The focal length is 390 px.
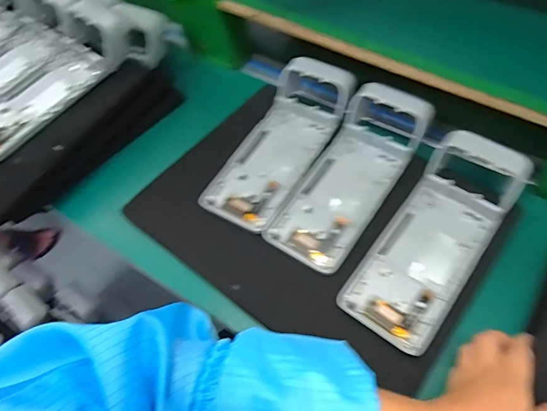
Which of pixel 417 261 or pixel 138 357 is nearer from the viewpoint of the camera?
pixel 138 357

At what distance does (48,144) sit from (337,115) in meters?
0.321

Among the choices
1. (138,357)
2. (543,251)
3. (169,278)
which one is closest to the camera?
(138,357)

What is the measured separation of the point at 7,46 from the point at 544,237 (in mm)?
660

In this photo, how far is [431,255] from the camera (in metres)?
0.362

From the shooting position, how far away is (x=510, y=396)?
0.242 m

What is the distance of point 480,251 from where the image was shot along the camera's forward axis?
0.355m

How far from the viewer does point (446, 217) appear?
1.252 feet

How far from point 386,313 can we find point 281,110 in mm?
272

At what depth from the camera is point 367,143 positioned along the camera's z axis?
1.451 feet

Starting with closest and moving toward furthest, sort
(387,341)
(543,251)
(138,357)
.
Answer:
(138,357), (387,341), (543,251)

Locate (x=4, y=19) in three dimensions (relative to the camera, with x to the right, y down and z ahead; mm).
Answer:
(-345, -239, 530)

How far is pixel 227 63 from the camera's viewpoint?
56.9 cm

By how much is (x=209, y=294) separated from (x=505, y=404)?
365 millimetres

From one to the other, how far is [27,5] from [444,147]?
527 mm

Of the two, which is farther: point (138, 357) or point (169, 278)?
point (169, 278)

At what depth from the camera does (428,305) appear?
334mm

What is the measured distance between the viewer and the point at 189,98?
0.540 metres

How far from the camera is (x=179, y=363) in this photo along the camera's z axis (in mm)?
242

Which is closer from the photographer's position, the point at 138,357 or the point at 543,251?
the point at 138,357

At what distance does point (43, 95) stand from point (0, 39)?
12.2cm

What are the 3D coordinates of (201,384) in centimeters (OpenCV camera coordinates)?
(-4.2, 10.5, 23.3)

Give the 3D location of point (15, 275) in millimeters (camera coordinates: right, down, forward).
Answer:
(-457, 125, 732)
